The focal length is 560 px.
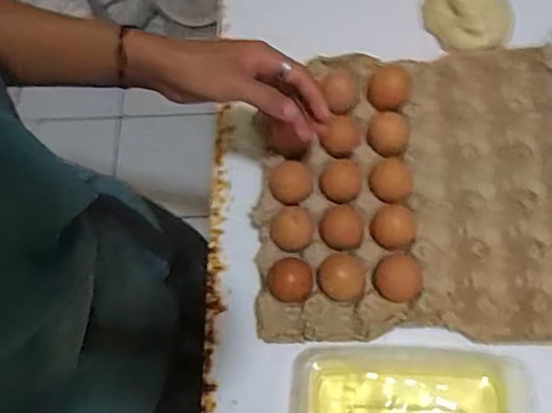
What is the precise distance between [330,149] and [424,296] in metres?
0.175

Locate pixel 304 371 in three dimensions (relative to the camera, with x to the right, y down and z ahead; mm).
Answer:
(26, 152, 510)

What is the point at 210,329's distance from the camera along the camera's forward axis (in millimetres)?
563

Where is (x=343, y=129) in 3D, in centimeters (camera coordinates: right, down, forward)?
(7.0, -7.9, 56.5)

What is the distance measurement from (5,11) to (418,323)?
440mm

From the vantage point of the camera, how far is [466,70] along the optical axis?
584mm

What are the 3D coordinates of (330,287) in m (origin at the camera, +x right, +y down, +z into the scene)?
(0.050, 0.074, 0.504)

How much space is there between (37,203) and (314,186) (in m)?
0.264

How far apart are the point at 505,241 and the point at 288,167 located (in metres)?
0.231

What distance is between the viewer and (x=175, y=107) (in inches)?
60.15

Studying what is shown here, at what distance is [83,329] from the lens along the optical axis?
0.440 m

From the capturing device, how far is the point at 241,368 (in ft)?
1.803

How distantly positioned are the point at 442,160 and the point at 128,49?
33.1cm

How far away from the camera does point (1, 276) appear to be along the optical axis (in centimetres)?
33.4

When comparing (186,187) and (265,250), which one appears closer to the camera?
(265,250)

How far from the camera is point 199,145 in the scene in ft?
5.066

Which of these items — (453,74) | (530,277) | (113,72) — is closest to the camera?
(113,72)

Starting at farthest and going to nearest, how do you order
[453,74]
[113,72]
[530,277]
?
1. [453,74]
2. [530,277]
3. [113,72]

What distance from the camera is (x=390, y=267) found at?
0.515 m

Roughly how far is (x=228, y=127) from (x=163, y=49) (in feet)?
0.701

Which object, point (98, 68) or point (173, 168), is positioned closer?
point (98, 68)

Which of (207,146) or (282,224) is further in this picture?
(207,146)

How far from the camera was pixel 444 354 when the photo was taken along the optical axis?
1.736 ft
